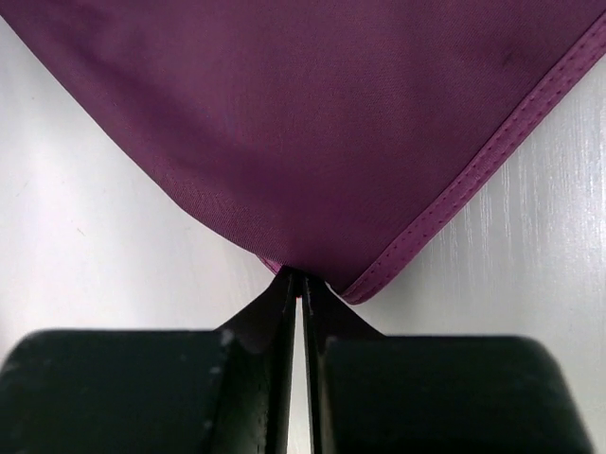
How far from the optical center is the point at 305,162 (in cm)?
13.6

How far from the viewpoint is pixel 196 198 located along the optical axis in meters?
0.16

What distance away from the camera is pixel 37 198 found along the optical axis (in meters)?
0.22

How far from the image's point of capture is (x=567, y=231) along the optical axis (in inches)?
4.36

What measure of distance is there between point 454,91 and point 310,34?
5.2 centimetres

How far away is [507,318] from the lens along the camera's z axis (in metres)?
0.12

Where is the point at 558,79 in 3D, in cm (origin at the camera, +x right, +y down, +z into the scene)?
(7.0, -4.1, 10.1)

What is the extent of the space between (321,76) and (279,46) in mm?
19

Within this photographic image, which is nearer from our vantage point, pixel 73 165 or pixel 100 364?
pixel 100 364

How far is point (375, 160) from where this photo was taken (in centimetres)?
12.5

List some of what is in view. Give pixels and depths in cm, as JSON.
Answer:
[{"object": "napkin", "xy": [312, 123], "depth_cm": 13.2}]

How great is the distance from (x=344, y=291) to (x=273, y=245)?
33 millimetres

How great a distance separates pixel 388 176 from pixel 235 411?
0.325 ft

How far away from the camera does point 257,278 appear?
0.534 feet

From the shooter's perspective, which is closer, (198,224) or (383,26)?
(383,26)

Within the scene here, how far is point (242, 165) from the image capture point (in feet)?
0.48

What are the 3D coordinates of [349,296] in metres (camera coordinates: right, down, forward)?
(0.017, 0.026, 0.138)

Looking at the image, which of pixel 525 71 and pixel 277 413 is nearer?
pixel 277 413
